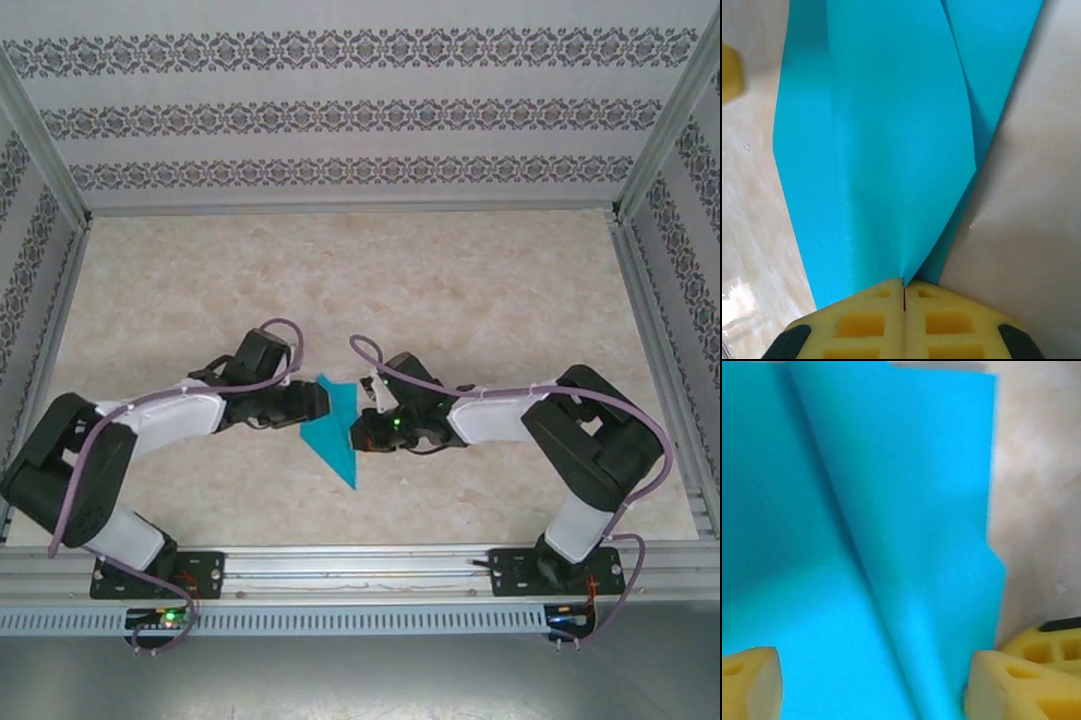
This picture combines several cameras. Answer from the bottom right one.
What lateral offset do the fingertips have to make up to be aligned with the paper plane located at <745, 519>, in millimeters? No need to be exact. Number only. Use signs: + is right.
-31

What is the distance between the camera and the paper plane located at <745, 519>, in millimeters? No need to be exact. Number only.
104

